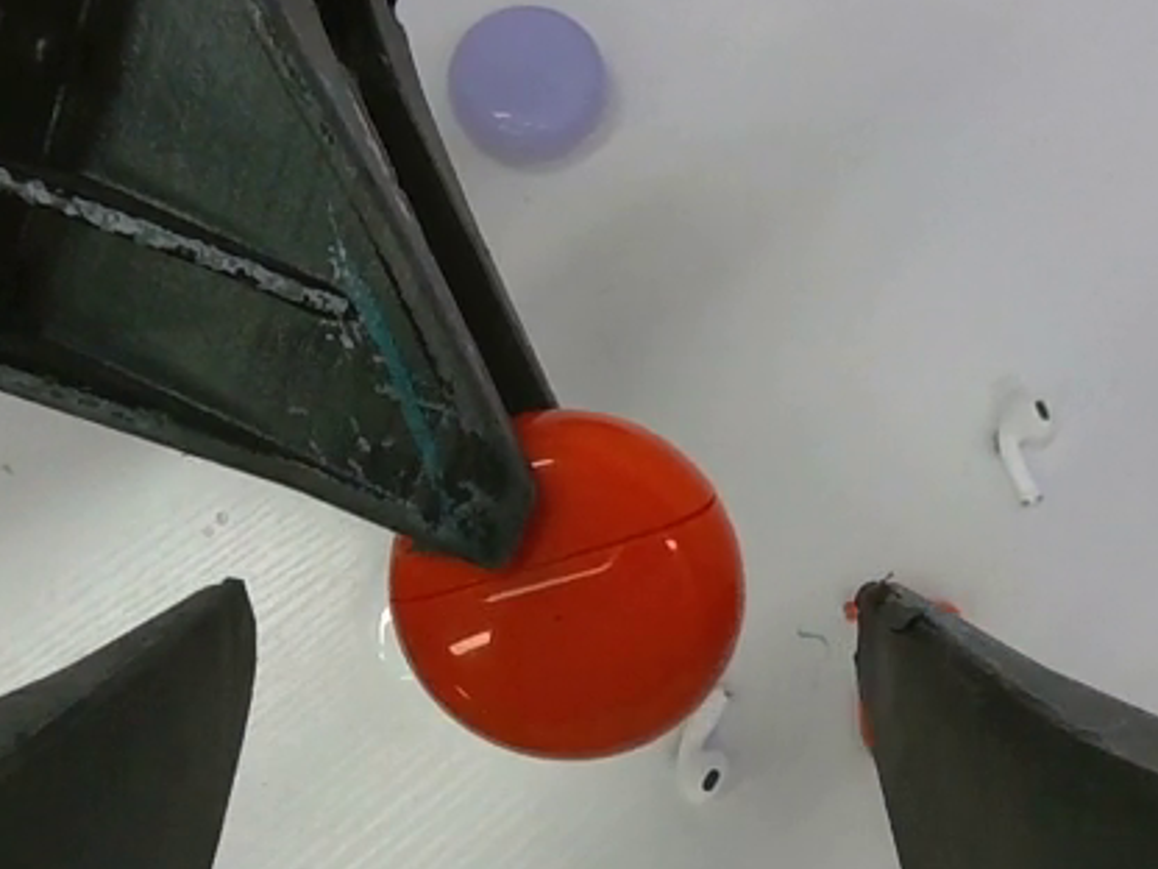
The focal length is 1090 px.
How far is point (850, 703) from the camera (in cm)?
31.1
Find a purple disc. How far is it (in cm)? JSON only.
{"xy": [527, 73], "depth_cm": 33.6}
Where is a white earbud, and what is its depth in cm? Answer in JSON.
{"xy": [1022, 424], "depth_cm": 31.8}
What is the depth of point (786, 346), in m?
0.333
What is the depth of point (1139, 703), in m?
0.311
